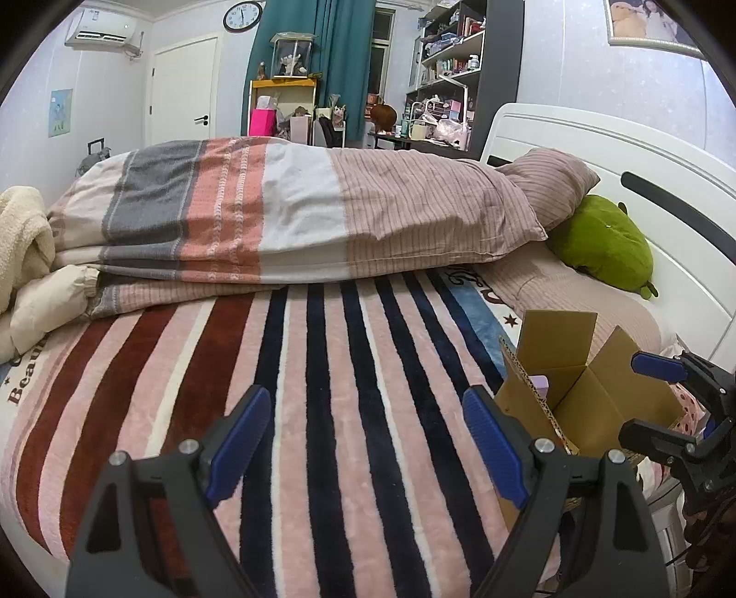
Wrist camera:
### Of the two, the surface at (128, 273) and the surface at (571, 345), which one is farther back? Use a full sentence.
Between the surface at (128, 273) and the surface at (571, 345), the one lying at greater depth is the surface at (128, 273).

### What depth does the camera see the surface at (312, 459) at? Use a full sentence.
The surface at (312, 459) lies at roughly 10.9 inches from the camera.

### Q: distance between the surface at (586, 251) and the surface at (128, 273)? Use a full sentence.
The surface at (128, 273) lies at a distance from the surface at (586, 251) of about 40.4 inches.

